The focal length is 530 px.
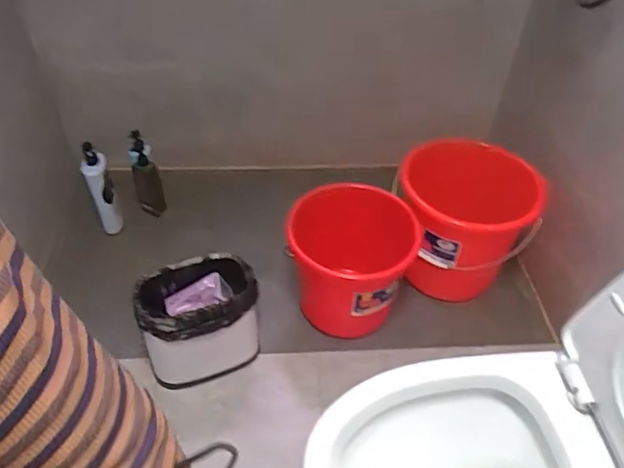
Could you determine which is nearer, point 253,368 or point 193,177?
point 253,368

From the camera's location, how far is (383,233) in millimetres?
1368

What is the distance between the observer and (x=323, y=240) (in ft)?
4.73

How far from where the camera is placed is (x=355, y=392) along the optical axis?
34.60 inches

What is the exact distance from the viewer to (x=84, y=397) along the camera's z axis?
0.841ft

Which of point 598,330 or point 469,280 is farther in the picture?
point 469,280

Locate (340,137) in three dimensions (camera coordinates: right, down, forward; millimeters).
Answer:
(94, -319, 1760)

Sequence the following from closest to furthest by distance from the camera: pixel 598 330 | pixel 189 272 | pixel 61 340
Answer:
pixel 61 340 < pixel 598 330 < pixel 189 272

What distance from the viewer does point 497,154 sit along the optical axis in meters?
1.32

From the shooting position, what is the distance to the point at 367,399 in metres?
0.89

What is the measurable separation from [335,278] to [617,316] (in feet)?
1.84

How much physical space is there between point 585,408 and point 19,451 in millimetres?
872

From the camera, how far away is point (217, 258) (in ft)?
4.15

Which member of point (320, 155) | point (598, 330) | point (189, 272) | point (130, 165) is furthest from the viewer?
point (320, 155)

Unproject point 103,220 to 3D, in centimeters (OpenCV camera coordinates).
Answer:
(-63.4, -4.1, 162.3)

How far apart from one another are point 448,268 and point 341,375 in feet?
1.27

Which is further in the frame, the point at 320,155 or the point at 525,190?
the point at 320,155

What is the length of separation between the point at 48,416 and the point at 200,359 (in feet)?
3.69

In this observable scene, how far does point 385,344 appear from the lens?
1484 mm

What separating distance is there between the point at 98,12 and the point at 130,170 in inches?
18.14

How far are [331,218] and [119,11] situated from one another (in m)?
0.75

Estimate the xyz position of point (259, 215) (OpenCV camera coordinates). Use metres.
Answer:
(-0.173, -0.062, 1.766)

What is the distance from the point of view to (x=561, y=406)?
0.91m
